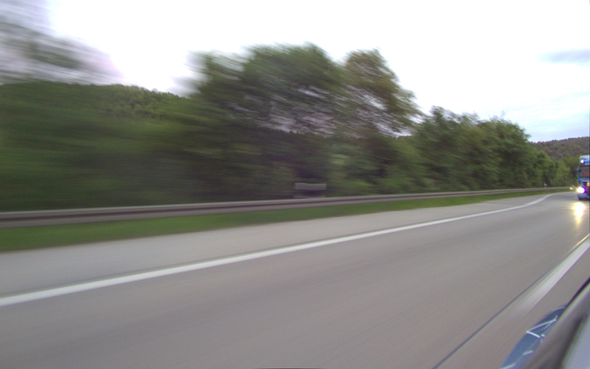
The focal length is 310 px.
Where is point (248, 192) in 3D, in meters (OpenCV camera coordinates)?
(-2.37, 0.59, 16.94)

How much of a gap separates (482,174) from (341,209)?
31339 mm

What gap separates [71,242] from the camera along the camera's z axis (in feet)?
22.0

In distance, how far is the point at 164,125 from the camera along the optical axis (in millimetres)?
12701

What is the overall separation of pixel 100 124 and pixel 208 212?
5.84m

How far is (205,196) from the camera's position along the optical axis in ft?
48.1

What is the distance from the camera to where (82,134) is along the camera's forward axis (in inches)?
443

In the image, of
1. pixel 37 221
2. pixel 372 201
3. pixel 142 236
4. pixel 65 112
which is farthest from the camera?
pixel 372 201

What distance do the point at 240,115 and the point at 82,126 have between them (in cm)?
695

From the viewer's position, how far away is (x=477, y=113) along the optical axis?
36.9 metres

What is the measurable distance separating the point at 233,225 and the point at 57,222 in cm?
438

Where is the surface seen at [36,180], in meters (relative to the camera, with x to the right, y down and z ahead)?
(-9.17, -0.01, 10.97)

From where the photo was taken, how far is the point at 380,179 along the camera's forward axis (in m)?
25.1

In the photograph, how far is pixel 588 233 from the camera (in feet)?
28.5

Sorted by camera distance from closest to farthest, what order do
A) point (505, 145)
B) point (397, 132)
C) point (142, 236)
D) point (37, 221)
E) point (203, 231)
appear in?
point (37, 221)
point (142, 236)
point (203, 231)
point (397, 132)
point (505, 145)

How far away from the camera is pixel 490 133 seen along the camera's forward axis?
34747mm

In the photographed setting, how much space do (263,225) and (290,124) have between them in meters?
9.56

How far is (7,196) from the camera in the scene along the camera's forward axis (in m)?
9.37

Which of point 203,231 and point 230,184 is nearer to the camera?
point 203,231

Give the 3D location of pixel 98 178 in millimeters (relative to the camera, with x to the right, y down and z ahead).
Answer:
(-7279, -87, 11507)

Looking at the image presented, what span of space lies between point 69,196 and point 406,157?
72.3ft

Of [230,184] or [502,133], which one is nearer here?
[230,184]

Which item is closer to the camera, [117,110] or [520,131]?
[117,110]
